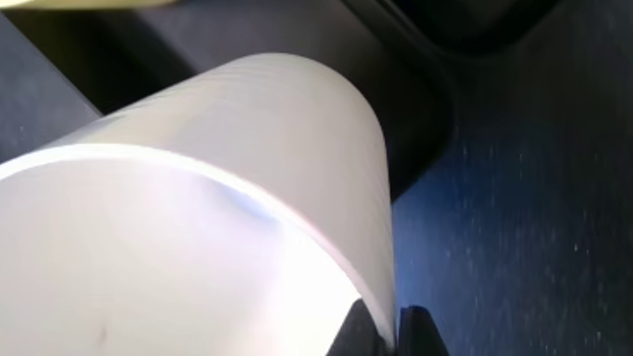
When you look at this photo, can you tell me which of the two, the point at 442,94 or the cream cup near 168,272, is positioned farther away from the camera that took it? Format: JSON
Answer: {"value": "point at 442,94"}
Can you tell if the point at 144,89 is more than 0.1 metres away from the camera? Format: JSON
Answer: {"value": true}
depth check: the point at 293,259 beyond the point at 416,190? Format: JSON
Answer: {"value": false}
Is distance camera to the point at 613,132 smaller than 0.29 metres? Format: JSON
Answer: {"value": true}
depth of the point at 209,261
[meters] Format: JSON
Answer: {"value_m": 0.139}
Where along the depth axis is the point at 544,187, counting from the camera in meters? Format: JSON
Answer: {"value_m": 0.203}
